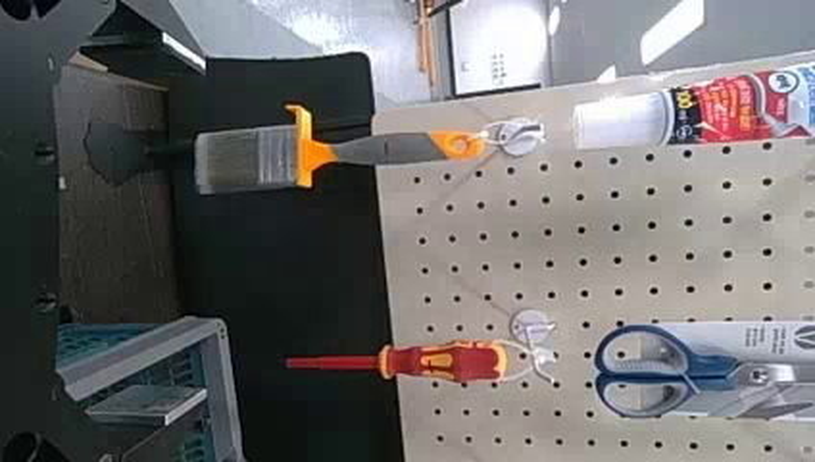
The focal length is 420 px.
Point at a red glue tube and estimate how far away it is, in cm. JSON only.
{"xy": [754, 106], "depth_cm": 24.7}
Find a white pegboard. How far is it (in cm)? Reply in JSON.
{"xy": [623, 235], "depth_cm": 36.3}
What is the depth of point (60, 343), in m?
0.32
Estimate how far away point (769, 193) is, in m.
0.34
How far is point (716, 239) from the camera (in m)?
0.35
